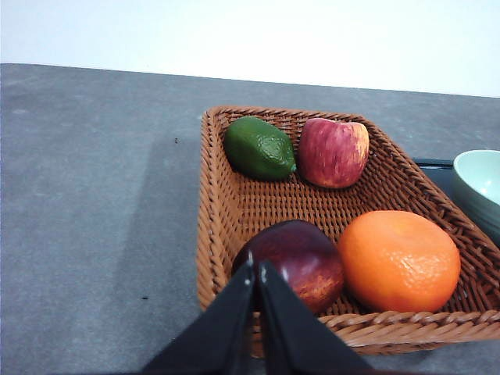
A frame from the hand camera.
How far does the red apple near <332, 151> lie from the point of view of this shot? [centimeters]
Roughly 33.5 cm from the viewpoint.
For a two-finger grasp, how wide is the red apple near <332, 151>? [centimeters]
The red apple near <332, 151>: about 6.7 cm.
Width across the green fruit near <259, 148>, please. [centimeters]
Around 8.1 cm across.
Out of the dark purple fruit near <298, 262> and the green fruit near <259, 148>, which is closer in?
Pretty sure it's the dark purple fruit.
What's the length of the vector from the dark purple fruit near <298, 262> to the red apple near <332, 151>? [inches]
It comes to 6.4 in.
